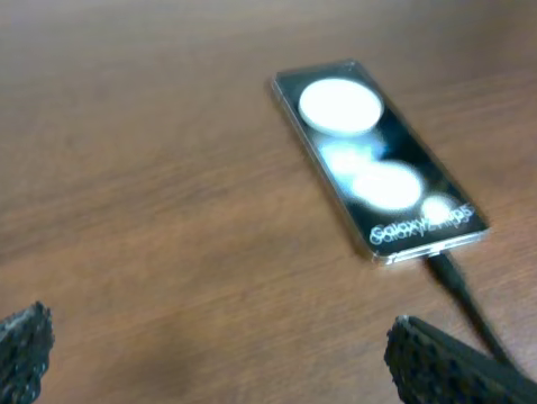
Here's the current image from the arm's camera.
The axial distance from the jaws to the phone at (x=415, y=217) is 11 centimeters.
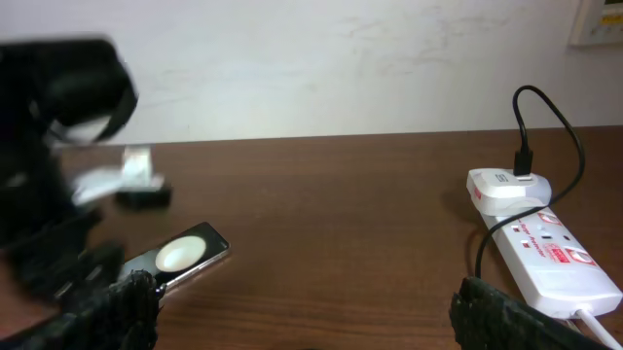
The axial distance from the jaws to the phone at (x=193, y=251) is 22 centimeters.
